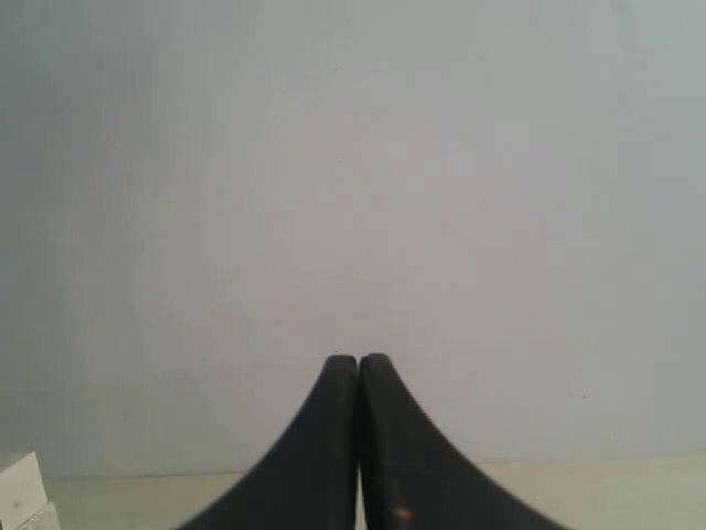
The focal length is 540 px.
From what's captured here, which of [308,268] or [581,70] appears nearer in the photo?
[581,70]

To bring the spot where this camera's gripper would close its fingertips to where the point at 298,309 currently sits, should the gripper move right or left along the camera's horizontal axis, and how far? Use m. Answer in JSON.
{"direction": "left", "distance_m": 0.071}

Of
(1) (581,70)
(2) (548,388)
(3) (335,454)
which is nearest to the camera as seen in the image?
(3) (335,454)

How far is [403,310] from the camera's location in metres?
0.687

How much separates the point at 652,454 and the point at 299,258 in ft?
1.631

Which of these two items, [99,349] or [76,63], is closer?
[76,63]

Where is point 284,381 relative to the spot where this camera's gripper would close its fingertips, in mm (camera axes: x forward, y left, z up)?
(626, 94, -155)

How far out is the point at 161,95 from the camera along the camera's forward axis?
2.126 feet

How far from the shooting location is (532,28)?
23.60 inches

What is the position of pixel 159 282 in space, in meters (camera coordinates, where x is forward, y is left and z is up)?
(0.723, 0.255, -0.051)

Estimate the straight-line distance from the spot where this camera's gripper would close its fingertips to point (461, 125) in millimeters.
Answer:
551

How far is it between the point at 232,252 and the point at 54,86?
0.287 m

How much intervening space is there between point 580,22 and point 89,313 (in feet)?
2.327

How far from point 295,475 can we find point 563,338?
2.152 ft

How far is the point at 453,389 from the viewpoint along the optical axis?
702 millimetres

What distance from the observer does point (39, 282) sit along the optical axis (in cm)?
75.0

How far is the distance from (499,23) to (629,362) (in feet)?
1.395

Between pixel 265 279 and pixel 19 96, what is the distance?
36.9cm

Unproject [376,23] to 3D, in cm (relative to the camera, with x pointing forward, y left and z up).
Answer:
(61.1, -2.8, 24.5)

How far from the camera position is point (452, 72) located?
0.616 metres

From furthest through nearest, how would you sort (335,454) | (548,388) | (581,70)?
(548,388) > (581,70) > (335,454)

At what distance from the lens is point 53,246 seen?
2.401 ft

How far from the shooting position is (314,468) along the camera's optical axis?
2.93 inches

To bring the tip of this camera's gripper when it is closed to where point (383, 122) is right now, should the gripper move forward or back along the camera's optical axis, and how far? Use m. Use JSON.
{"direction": "forward", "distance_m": 0.516}

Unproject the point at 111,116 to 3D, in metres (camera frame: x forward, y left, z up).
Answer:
(0.662, 0.289, 0.153)

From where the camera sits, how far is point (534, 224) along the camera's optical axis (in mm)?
645

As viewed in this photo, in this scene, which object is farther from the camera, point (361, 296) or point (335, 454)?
point (361, 296)
